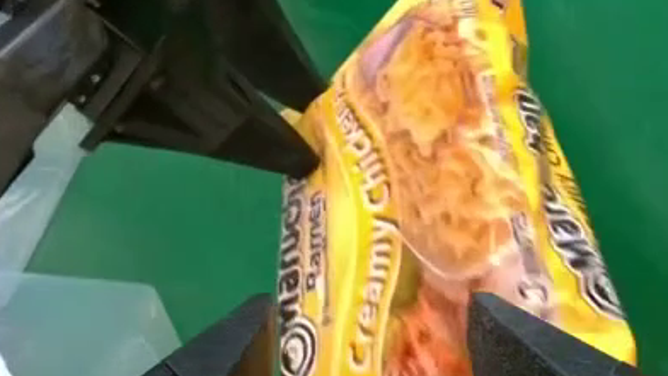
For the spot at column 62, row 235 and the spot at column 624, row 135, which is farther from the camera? spot at column 62, row 235
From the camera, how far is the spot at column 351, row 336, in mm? 165
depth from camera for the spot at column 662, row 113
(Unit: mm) 163
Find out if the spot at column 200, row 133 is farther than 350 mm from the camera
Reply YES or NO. NO.
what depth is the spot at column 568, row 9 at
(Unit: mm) 186
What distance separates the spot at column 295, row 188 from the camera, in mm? 215
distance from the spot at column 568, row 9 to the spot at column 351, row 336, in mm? 127
